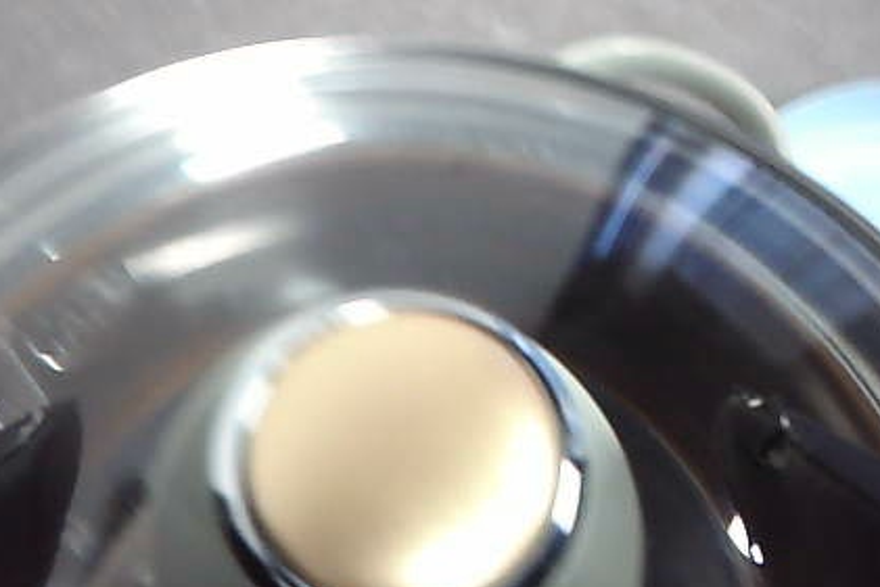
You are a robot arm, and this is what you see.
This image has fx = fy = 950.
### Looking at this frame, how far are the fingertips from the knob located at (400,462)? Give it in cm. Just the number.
1.4

